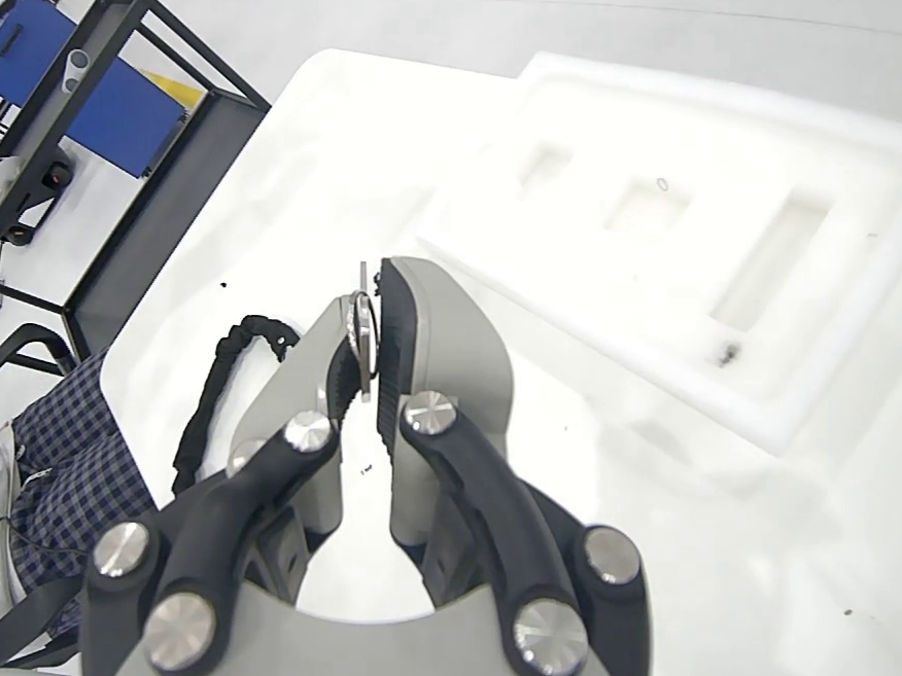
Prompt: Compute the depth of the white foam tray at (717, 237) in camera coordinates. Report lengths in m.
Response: ~0.313 m.

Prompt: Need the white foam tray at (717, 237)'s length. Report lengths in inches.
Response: ~11.9 in.

